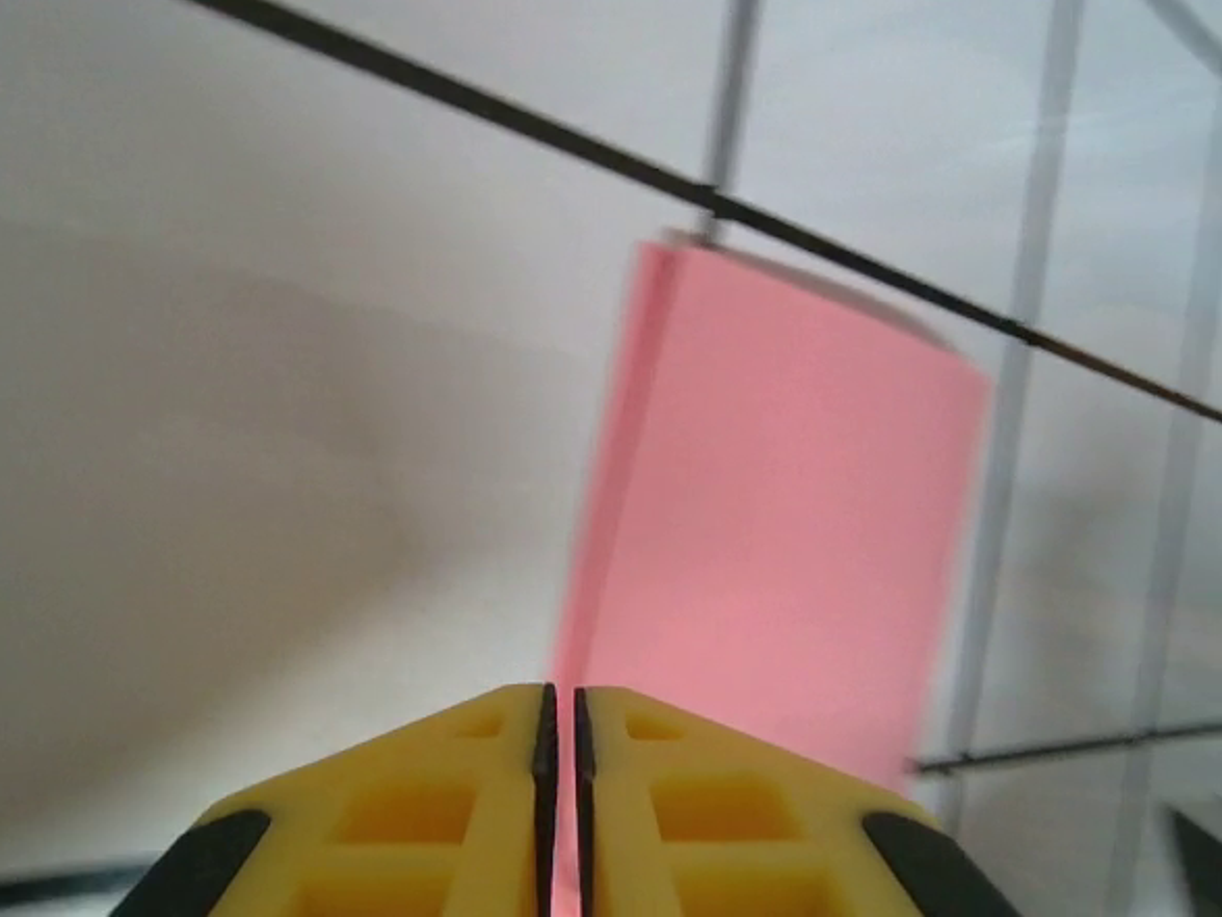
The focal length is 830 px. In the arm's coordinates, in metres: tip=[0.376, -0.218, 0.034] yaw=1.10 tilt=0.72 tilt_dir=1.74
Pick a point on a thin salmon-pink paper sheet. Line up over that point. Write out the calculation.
Thin salmon-pink paper sheet: at (778, 495)
Going straight down, the gripper lands at: (465, 661)
Offset right in the picture ~ 0.062 m
Offset up in the picture ~ 0.018 m
Picture right, in the arm's axes = (cos(yaw), sin(yaw)) = (cos(1.10), sin(1.10)) = (0.454, 0.891)
Picture up, in the arm's axes = (-sin(yaw), cos(yaw)) = (-0.891, 0.454)
Move = offset right * picture right + offset up * picture up = 0.062 * (0.454, 0.891) + 0.018 * (-0.891, 0.454) = (0.012, 0.063) m
Goal = tip + move = (0.376, -0.218) + (0.012, 0.063) = (0.388, -0.155) m
Distance to move = sqrt(0.012**2 + 0.063**2) = 0.064 m
Already lined up (within 0.02 m)? 0.064 >= 0.02, so no
